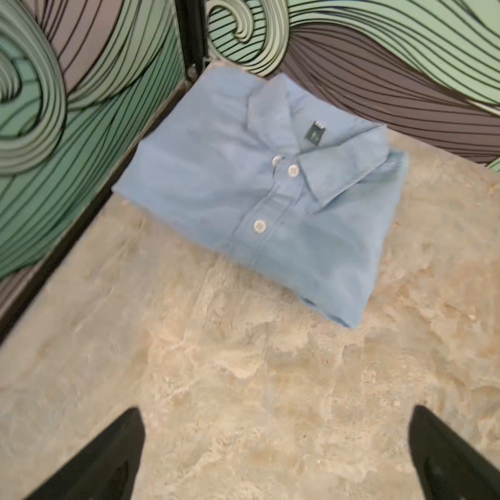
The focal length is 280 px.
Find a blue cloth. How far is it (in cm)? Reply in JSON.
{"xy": [303, 226], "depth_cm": 27.6}
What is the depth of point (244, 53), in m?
0.406
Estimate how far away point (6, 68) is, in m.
0.214
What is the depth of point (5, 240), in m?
0.259
